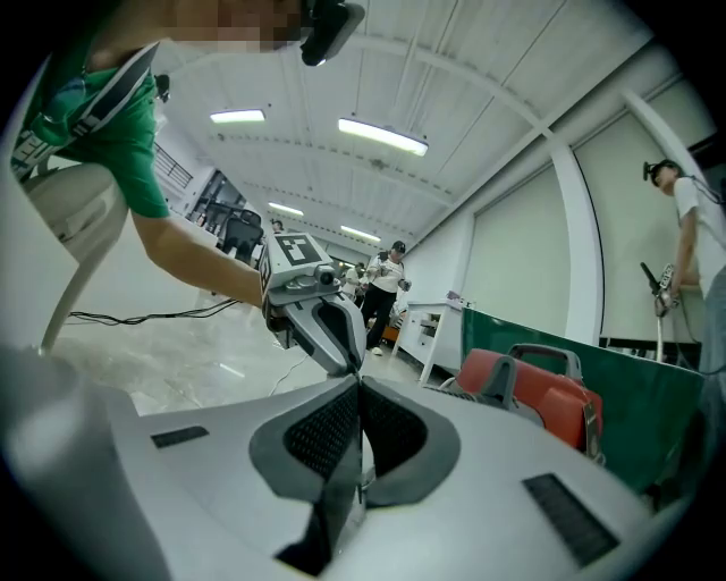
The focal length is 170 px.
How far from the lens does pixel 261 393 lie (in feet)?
1.822

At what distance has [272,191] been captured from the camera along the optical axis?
14.539ft

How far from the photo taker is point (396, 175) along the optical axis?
2.619m

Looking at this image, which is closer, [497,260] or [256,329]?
[256,329]

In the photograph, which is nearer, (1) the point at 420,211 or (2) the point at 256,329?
(2) the point at 256,329

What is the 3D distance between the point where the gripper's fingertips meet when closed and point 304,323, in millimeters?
96

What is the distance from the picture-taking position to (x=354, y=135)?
2102 mm

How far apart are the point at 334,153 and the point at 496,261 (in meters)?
3.132

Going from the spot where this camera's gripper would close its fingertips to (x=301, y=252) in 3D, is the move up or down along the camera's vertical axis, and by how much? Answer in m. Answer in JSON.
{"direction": "up", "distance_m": 0.109}

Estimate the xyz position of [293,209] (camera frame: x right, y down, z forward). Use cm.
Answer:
(-211.1, -257.3, 465.5)

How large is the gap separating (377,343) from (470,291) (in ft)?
4.821

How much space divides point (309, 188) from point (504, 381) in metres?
4.991

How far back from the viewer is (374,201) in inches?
148.71

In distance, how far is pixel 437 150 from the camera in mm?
1928

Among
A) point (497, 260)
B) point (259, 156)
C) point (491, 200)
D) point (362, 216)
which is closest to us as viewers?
point (497, 260)

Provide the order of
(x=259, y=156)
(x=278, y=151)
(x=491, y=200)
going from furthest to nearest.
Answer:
(x=259, y=156) > (x=278, y=151) > (x=491, y=200)

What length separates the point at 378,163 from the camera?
2.197 metres

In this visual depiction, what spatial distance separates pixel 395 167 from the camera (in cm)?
255.2

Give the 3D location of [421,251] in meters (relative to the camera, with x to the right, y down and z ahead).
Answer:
(1.501, -1.105, 4.196)

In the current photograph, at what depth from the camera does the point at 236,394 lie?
1.564 ft

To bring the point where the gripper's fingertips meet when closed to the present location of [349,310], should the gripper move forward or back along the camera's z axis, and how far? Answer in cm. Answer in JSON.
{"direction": "forward", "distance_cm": 11.5}

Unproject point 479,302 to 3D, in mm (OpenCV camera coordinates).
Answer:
(1446, 101, 1889)

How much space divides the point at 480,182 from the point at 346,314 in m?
2.957

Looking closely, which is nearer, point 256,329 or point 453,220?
point 256,329

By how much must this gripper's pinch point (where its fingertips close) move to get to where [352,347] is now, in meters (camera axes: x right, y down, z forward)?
(-0.005, 0.006, 0.076)

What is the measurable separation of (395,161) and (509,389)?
3297 millimetres

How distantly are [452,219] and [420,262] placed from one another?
1.304 metres
